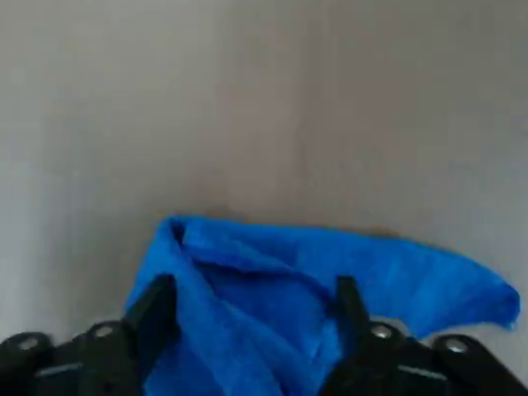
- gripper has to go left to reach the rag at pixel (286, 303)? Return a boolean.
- false
